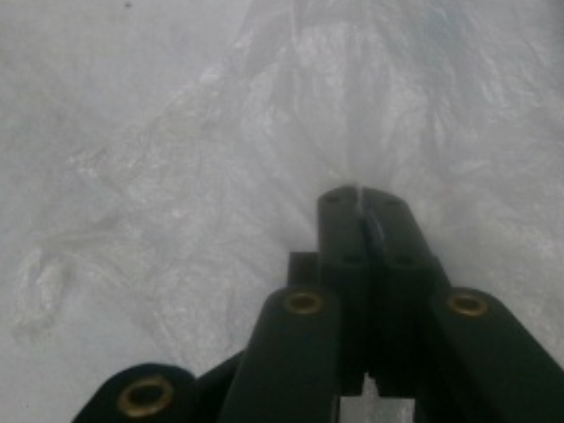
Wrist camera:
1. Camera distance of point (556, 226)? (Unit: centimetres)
10.5
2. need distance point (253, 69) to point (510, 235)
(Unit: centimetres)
8.4
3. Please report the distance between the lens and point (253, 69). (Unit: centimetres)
14.0
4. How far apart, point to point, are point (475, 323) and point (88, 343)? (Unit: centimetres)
8.1
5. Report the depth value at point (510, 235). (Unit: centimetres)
10.5
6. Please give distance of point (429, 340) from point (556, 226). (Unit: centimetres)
5.8
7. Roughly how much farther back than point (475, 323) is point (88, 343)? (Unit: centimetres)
4.1
